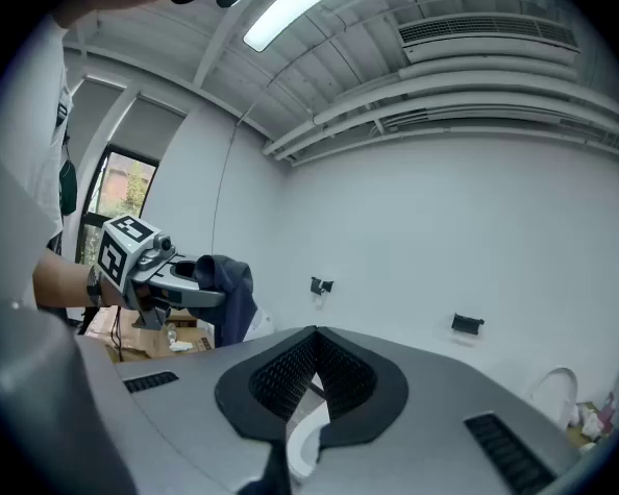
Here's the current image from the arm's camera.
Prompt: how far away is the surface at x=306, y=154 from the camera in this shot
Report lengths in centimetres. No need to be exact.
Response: 201 centimetres.

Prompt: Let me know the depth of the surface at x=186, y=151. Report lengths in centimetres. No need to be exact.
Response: 127 centimetres.

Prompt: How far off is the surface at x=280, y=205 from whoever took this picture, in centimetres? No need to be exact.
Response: 214 centimetres.

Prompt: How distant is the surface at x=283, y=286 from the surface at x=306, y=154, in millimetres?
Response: 1760 millimetres.

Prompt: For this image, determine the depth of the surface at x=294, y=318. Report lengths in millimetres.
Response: 1537 millimetres.

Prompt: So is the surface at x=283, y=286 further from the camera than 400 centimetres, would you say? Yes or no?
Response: No.

